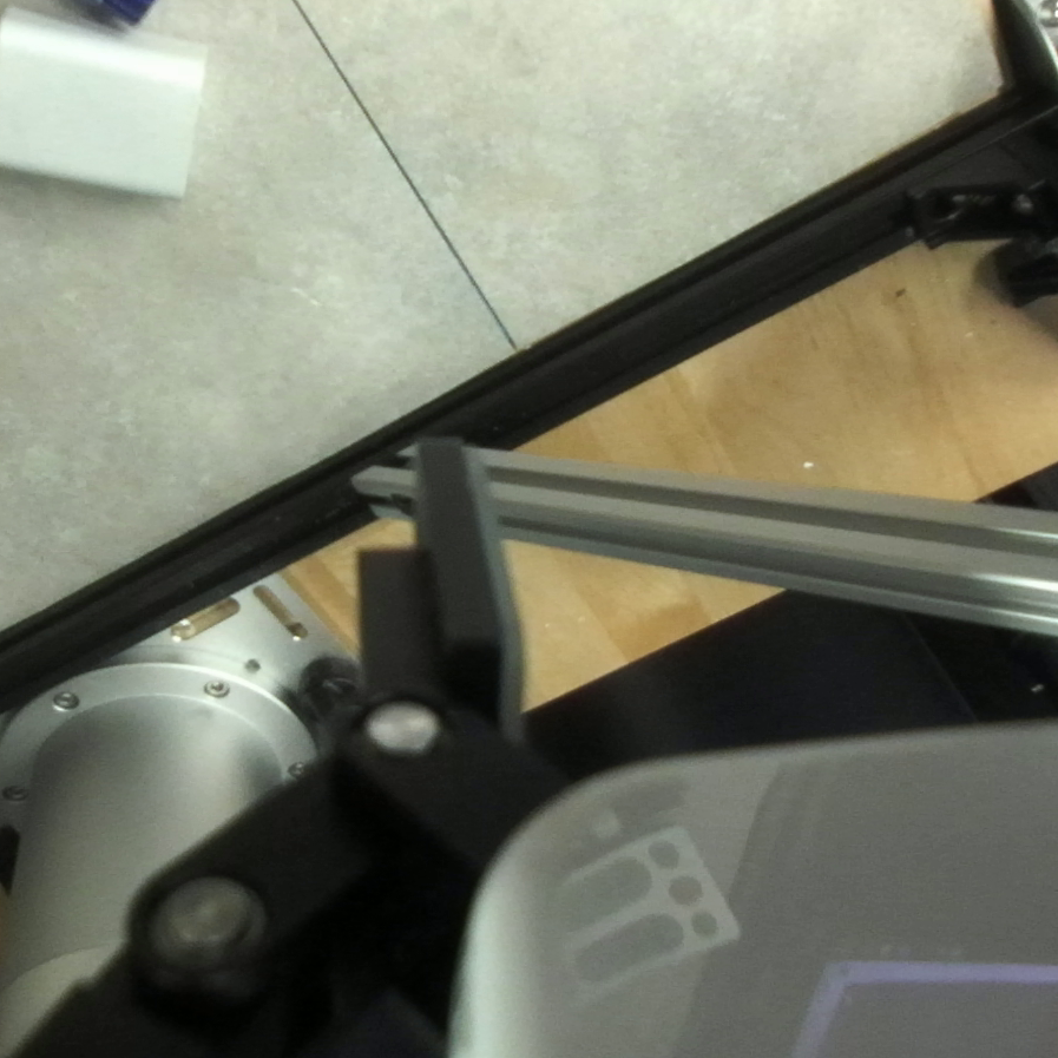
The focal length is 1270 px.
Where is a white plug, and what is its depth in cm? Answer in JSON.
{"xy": [96, 89], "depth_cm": 32.2}
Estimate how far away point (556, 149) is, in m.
0.37
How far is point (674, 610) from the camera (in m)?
0.48
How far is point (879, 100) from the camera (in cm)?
36.6
